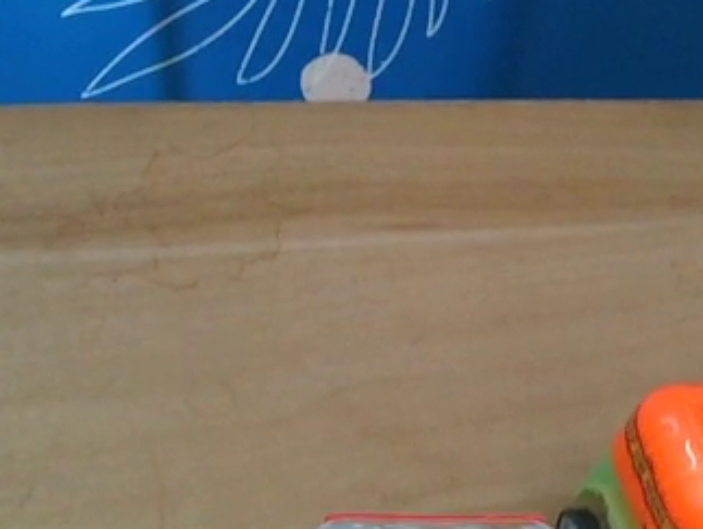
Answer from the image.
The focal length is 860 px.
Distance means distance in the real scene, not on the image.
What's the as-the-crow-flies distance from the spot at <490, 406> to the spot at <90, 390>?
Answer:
77 mm
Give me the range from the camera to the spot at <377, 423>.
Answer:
166 mm
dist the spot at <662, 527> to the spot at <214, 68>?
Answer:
361 mm
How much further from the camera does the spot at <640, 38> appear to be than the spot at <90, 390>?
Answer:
246 mm
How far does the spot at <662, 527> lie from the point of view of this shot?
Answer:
125 mm
